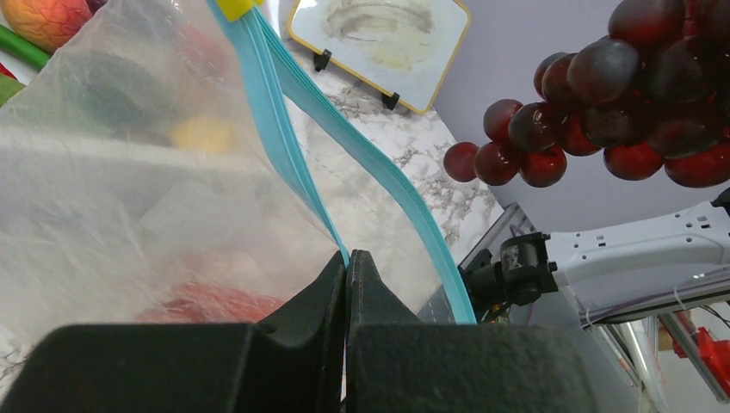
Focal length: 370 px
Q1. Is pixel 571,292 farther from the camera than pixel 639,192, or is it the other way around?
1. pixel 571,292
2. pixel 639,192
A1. 1

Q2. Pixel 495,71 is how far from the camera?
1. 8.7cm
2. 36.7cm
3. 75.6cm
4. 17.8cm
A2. 3

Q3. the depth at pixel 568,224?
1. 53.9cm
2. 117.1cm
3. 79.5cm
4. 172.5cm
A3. 3

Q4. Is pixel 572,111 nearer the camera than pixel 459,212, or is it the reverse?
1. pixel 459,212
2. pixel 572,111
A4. 2

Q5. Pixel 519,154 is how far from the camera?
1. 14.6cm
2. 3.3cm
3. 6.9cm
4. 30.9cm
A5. 1

